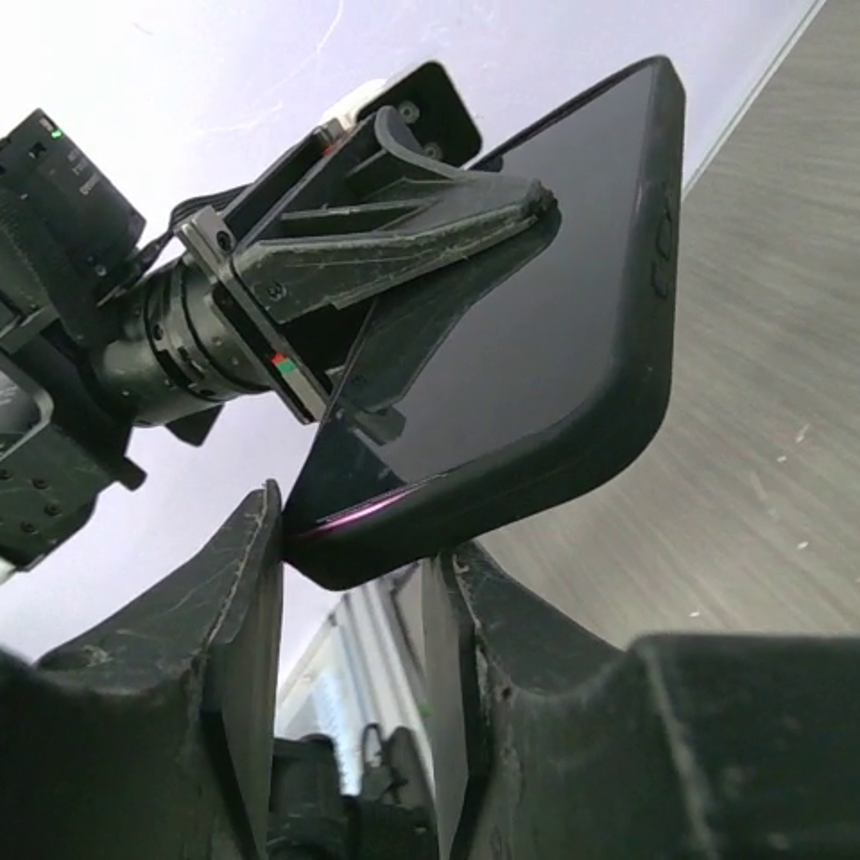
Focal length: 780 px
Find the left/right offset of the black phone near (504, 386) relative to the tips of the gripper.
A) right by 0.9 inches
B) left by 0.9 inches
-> A) right by 0.9 inches
